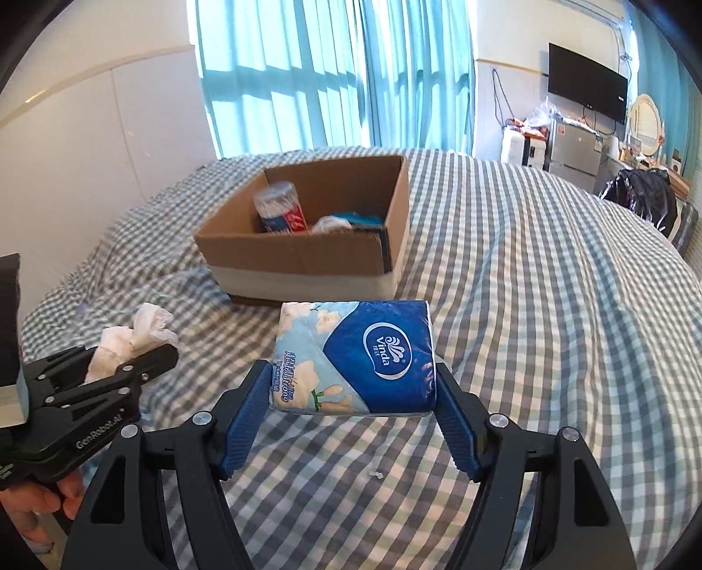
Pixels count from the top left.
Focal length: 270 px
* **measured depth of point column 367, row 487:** 5.7 inches
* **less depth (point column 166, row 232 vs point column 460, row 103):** point column 166, row 232
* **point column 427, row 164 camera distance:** 20.5 inches
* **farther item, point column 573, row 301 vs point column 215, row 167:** point column 215, row 167
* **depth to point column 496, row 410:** 6.8 inches
